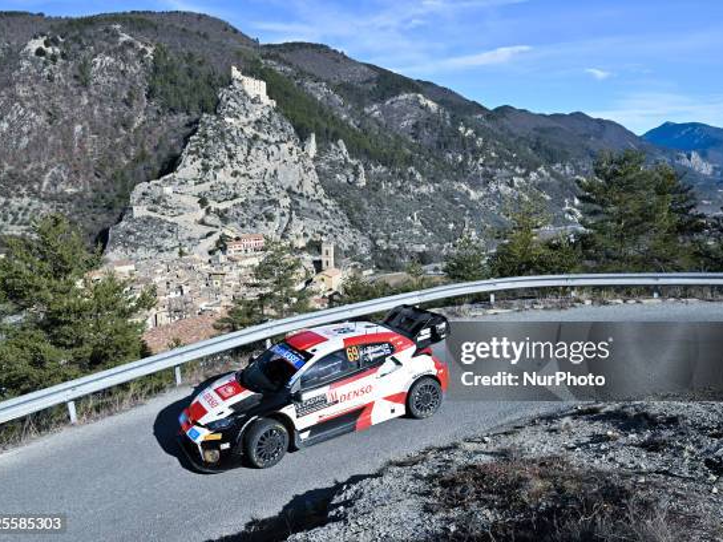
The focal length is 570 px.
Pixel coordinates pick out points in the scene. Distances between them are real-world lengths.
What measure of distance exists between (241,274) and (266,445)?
6343 cm

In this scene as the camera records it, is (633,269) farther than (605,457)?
Yes

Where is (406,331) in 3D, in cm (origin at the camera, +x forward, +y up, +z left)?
(874, -93, -68)

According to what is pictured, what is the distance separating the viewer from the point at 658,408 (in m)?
7.74

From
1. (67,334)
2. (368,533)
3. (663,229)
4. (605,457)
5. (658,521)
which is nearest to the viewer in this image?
(658,521)

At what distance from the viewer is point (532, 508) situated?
16.9ft

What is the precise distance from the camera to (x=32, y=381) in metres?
19.0

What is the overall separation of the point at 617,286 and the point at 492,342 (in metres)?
6.13

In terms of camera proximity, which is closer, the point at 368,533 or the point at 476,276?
the point at 368,533

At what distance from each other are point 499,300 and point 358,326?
6.54 metres

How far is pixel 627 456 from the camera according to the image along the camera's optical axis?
634 centimetres

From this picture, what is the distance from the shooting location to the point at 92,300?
2064cm

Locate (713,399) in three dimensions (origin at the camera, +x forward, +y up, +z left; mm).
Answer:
(8256, -1878, -5144)

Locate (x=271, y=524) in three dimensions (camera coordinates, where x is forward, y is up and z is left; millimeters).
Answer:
(5979, -2645, 936)

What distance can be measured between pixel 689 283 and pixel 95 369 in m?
18.2

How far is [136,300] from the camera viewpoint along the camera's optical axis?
23.2m

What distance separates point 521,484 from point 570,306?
8537 mm

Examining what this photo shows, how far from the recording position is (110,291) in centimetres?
2110

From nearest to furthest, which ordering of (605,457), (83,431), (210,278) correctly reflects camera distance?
(605,457)
(83,431)
(210,278)

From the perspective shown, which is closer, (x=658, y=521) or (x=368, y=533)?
(x=658, y=521)

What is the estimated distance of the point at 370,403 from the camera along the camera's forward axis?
25.3 ft

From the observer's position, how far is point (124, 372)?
8.99 metres

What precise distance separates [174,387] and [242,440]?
3.20 meters
